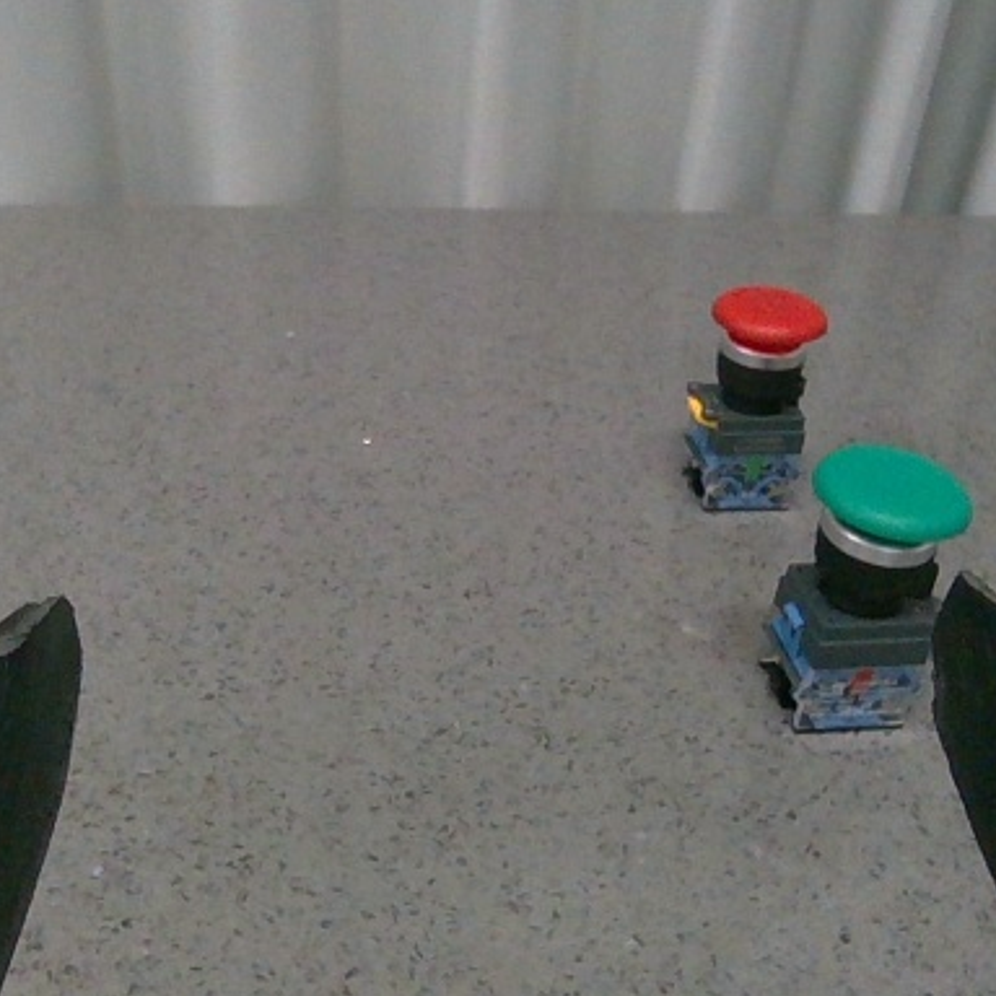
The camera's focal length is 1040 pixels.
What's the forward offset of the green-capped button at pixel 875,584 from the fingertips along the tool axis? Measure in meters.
about 0.128 meters
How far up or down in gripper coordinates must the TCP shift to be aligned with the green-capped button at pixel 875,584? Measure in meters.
down 0.106 meters
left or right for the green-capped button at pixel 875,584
right
